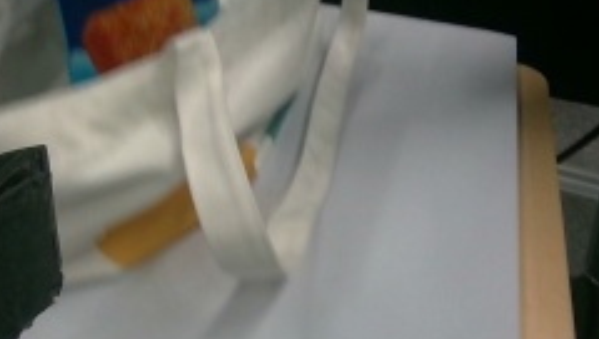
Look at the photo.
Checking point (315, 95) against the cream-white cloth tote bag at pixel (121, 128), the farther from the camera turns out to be point (315, 95).
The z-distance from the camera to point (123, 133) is 23.0 cm.
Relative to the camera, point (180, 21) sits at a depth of 31.4 cm.
